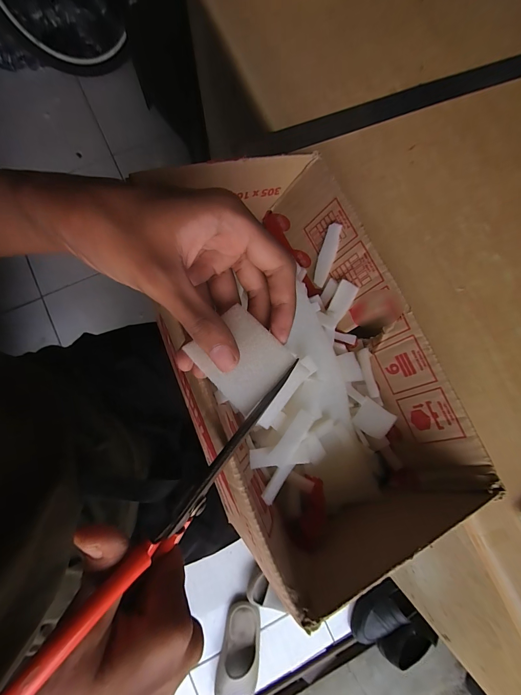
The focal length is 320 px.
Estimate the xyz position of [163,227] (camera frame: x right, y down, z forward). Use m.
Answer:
(-0.046, -0.057, 0.151)

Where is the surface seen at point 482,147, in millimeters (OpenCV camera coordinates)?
(239, -215, 342)

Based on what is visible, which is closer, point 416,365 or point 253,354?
point 253,354

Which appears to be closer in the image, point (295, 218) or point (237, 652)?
point (295, 218)

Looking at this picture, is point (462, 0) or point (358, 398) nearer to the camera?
point (358, 398)

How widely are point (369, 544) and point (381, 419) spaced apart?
93 millimetres

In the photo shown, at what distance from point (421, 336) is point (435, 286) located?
9.4cm

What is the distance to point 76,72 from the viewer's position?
1.164 metres

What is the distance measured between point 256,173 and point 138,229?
168 millimetres

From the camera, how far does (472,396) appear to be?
29.3cm

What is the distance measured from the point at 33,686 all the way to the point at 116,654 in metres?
0.031

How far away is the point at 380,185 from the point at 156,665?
40.4 cm

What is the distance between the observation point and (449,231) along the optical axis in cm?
32.3

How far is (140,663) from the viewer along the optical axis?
140 mm

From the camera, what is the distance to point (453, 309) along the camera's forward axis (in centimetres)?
31.1

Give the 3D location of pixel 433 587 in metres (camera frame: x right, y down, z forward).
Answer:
(0.289, 0.400, 0.530)

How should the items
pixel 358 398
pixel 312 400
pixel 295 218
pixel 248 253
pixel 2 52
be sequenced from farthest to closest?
pixel 2 52, pixel 295 218, pixel 358 398, pixel 312 400, pixel 248 253

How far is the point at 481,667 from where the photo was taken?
45.8cm

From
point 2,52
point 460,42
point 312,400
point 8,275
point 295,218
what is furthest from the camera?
point 2,52

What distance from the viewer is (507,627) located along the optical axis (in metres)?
0.350

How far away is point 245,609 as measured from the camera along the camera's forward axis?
879 millimetres

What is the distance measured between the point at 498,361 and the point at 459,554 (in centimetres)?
25.9

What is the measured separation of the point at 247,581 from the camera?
90.6 cm
